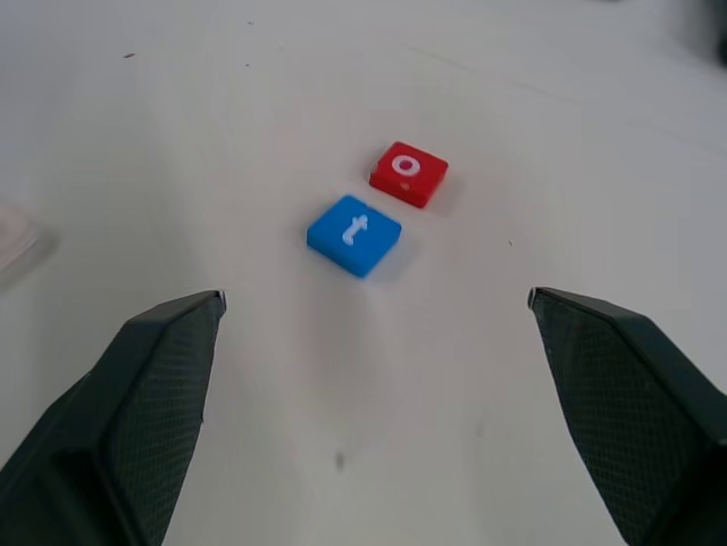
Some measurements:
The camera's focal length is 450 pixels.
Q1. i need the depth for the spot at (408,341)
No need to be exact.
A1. 18cm

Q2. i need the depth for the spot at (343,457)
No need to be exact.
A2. 15cm

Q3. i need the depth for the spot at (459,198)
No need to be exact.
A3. 23cm

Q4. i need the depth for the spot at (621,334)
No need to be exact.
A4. 7cm

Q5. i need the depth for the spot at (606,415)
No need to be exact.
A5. 7cm

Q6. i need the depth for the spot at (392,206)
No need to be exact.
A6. 22cm

